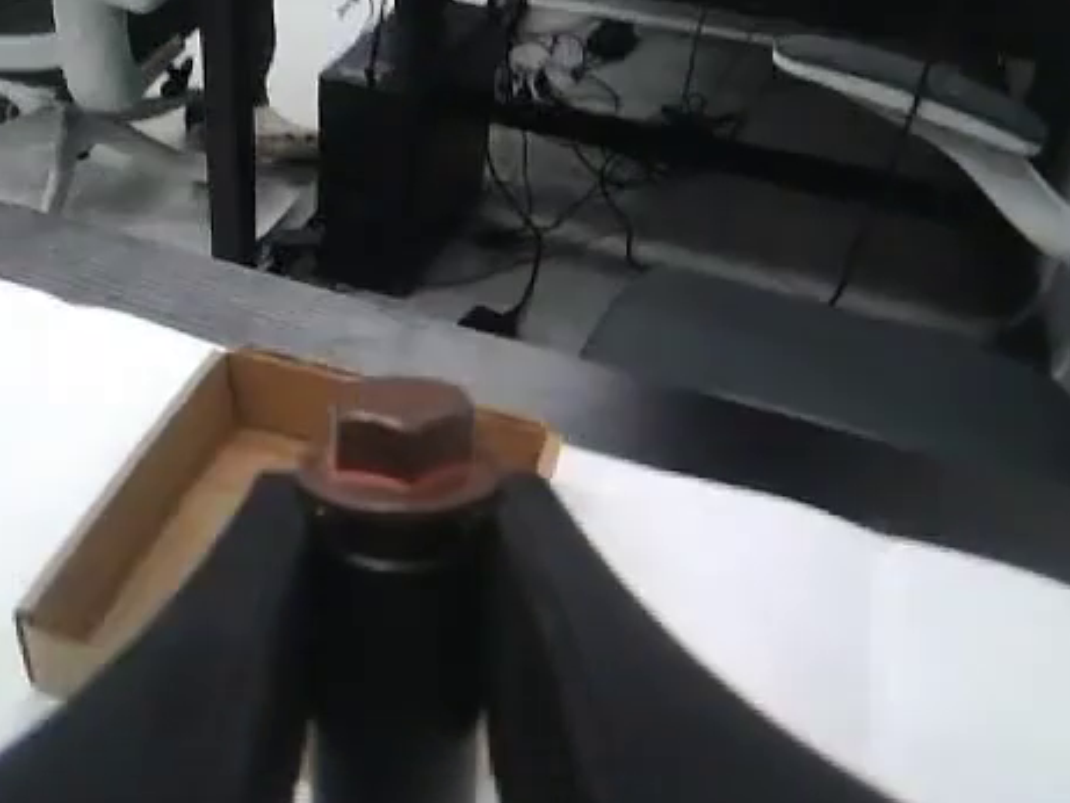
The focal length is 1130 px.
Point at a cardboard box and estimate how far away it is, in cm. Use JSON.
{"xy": [249, 418], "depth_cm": 51.1}
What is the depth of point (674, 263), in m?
1.964
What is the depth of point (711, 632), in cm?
43.4
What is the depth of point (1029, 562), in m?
0.477
